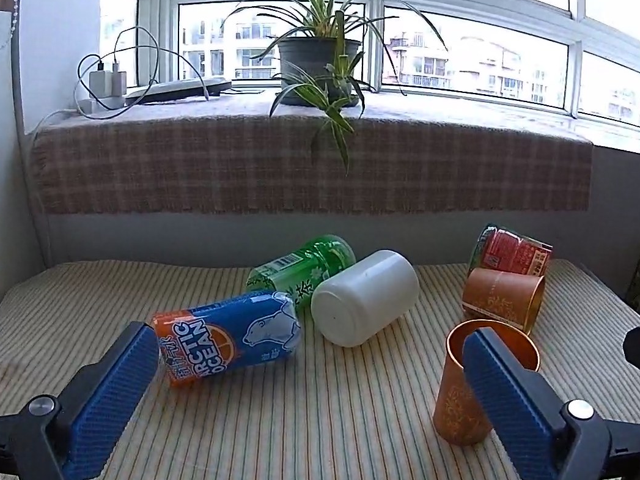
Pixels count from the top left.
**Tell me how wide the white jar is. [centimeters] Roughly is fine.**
around 7 centimetres

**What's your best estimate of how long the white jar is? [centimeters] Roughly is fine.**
around 11 centimetres

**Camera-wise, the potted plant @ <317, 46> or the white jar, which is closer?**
the white jar

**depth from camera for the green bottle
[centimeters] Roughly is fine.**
around 39 centimetres

